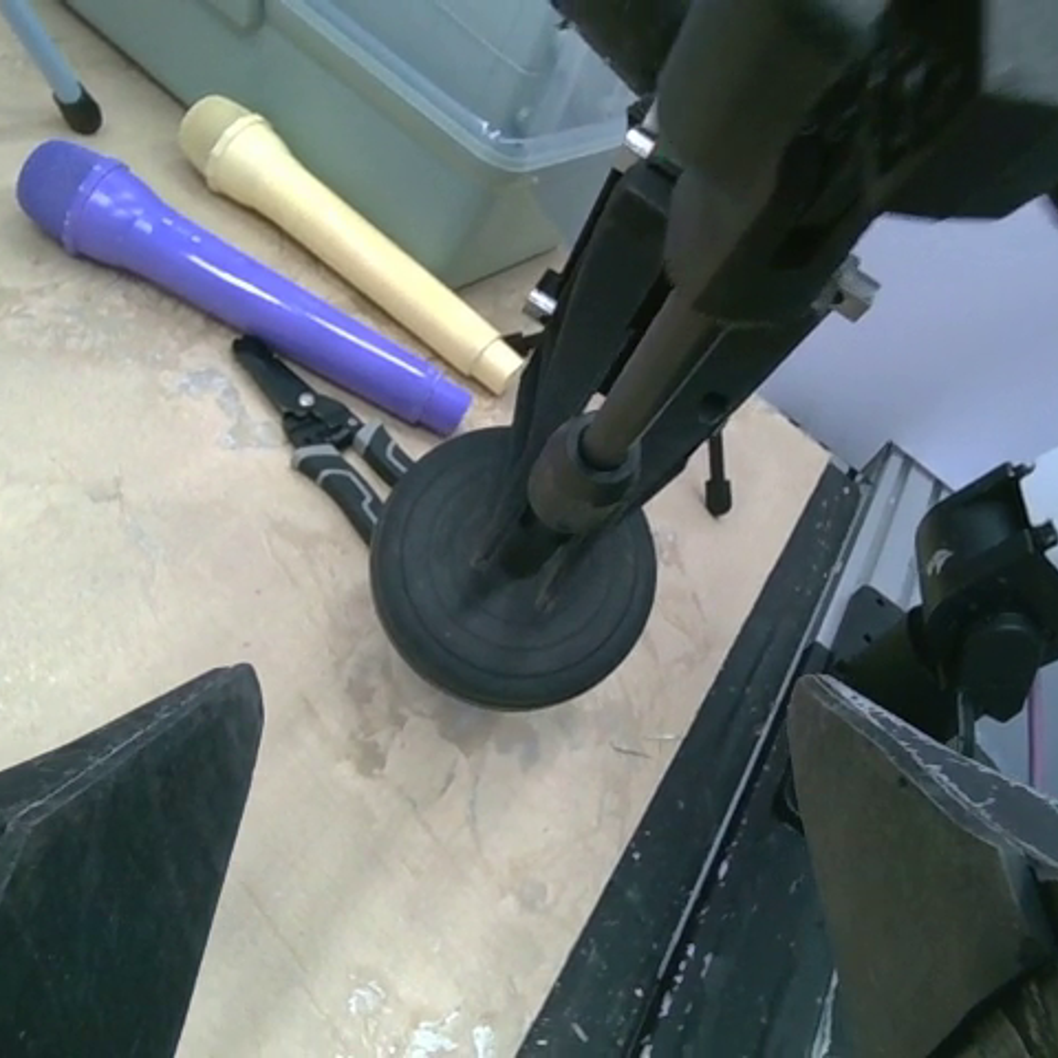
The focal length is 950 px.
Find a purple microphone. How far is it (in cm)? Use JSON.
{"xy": [93, 208], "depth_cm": 43.9}
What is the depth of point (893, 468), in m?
0.727
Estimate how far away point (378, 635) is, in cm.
40.4
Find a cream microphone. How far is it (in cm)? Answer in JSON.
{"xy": [236, 153], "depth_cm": 52.2}
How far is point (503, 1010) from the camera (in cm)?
32.9
